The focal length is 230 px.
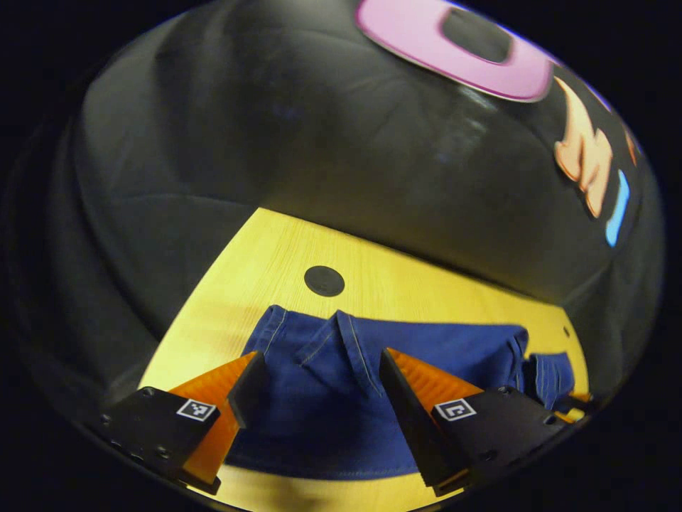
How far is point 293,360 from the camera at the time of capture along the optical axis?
0.580ft

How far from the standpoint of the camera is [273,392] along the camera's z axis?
146 mm

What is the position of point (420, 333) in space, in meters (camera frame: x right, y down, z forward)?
(0.098, 0.106, 0.248)

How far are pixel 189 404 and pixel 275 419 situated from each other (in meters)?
0.102

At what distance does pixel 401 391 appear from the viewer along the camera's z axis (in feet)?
0.316

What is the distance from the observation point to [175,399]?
0.185ft

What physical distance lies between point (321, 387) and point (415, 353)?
0.117m

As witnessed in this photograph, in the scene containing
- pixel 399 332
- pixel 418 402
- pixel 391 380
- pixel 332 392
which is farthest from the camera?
pixel 399 332

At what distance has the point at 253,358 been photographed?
0.128m

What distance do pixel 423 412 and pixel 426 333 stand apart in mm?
198

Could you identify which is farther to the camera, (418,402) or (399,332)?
(399,332)

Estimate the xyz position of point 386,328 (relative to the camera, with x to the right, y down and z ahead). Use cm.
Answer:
(5.2, 9.1, 23.9)

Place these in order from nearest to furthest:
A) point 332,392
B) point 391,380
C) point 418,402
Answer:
point 418,402 < point 391,380 < point 332,392

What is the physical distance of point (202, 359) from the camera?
0.468 feet

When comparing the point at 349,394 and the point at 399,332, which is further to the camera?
the point at 399,332

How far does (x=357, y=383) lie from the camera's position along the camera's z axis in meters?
0.174

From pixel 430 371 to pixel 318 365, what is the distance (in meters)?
0.108

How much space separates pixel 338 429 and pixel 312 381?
0.055 metres

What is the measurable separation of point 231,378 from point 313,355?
0.331 ft

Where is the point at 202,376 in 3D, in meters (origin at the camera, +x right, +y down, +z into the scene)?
(-0.073, 0.074, 0.089)

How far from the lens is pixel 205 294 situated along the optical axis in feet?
0.635

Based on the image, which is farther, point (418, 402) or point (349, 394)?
point (349, 394)

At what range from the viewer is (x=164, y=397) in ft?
0.178
